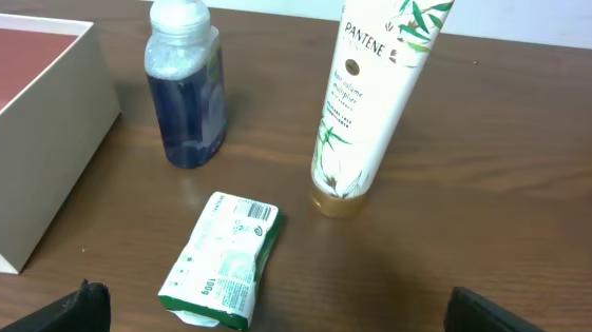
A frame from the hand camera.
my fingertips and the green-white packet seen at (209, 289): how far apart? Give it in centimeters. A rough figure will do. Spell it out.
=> Eleven centimetres
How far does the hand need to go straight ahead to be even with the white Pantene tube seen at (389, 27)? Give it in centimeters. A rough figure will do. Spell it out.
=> Eleven centimetres
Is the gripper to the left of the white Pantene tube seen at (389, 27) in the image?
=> Yes
